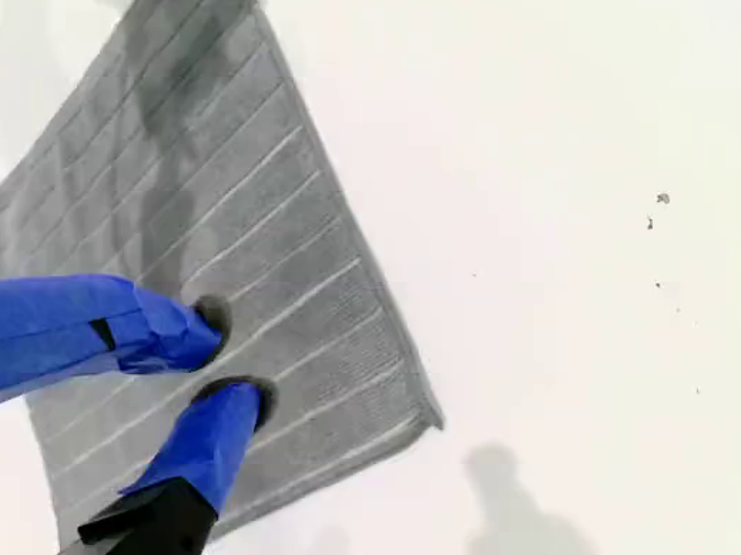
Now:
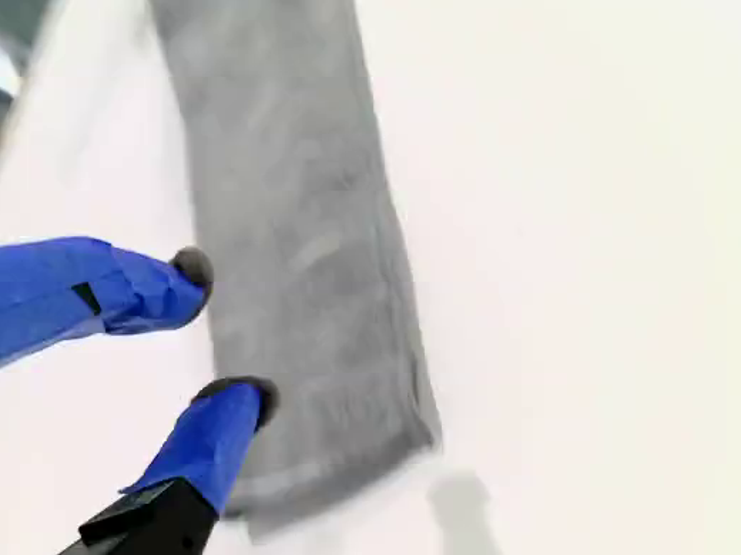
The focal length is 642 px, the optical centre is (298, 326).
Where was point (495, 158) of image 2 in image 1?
[450, 202]
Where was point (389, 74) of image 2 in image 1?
[333, 123]
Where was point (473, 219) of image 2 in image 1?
[440, 254]
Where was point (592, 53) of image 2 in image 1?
[519, 115]
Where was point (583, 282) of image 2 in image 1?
[543, 303]
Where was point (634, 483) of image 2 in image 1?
[609, 450]
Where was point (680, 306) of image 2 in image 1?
[621, 318]
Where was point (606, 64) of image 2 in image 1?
[532, 126]
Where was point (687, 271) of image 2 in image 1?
[622, 291]
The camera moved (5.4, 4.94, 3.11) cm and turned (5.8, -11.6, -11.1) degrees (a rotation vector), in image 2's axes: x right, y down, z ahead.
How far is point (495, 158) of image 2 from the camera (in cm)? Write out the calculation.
In image 1: (450, 202)
Lens distortion: small
With the camera's turn undone = (450, 202) rotated by (-5.8, 11.6, 11.1) degrees = (609, 308)
Parallax in y = 308 − 158 = 150 px
Pixels from centre = 308 − 326 = -18 px
Depth = (focal length × move down − pixels from centre × move ahead) ÷ parallax = (642 × 4.94 − (-18) × 3.11) ÷ 150 = (3171.48 − (-55.98)) ÷ 150 = 3227.46 ÷ 150 = 21.5 cm
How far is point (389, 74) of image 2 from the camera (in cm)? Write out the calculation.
In image 1: (333, 123)
Lens distortion: small
With the camera's turn undone = (333, 123) rotated by (-5.8, 11.6, 11.1) degrees = (497, 209)
Parallax in y = 209 − 74 = 135 px
Pixels from centre = 209 − 326 = -117 px
Depth = (focal length × move down − pixels from centre × move ahead) ÷ parallax = (642 × 4.94 − (-117) × 3.11) ÷ 135 = (3171.48 − (-363.87)) ÷ 135 = 3535.35 ÷ 135 = 26.2 cm
